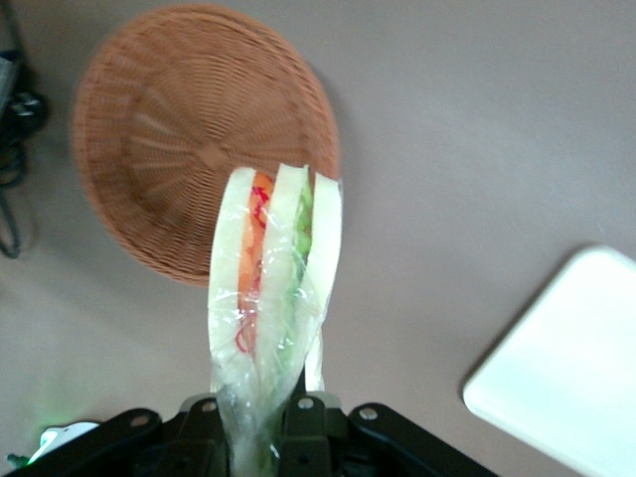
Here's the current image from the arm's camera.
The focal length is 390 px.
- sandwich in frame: yes
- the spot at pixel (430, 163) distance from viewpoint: 438 millimetres
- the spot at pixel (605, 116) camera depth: 404 millimetres
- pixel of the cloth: not visible
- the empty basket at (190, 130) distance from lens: 446 millimetres
